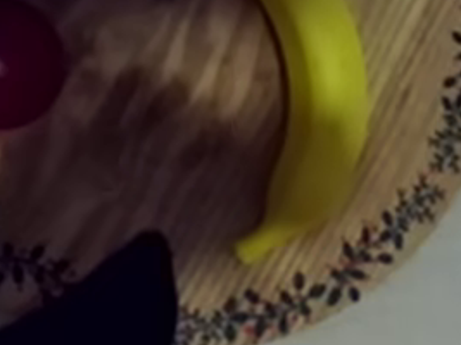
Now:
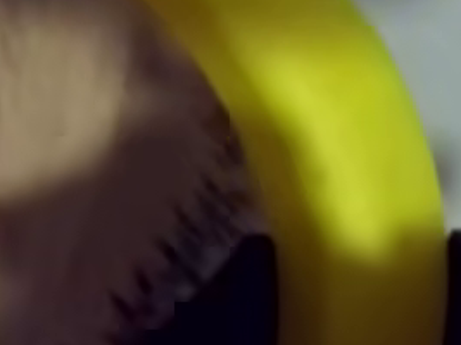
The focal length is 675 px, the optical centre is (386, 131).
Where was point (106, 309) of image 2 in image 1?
[335, 247]
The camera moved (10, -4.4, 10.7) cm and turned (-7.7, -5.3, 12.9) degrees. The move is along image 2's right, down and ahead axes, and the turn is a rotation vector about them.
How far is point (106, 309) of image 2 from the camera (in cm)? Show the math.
Same point in image 1: (335, 247)
Lens distortion: too large to triangulate
Depth ≈ 19.2 cm
